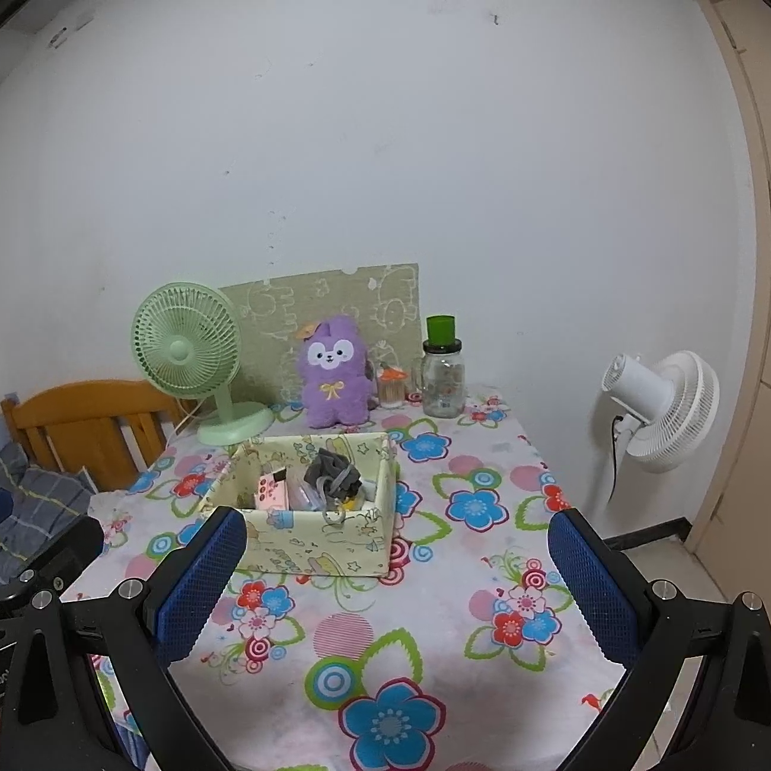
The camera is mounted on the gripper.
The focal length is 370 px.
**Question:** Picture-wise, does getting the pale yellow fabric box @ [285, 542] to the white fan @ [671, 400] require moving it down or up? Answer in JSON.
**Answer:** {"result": "up"}

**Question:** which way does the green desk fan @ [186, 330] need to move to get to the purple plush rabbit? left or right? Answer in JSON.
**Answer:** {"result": "right"}

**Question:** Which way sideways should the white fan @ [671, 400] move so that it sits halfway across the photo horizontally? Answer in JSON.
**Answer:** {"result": "left"}

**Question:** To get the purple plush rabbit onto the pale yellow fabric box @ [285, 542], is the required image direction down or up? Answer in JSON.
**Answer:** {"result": "down"}

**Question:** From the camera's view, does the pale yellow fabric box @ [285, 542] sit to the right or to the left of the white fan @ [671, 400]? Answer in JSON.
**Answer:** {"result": "left"}

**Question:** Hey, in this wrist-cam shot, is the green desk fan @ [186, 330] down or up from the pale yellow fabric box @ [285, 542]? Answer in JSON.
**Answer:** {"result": "up"}

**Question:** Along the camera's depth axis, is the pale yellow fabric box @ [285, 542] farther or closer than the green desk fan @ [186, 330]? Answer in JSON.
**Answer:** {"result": "closer"}

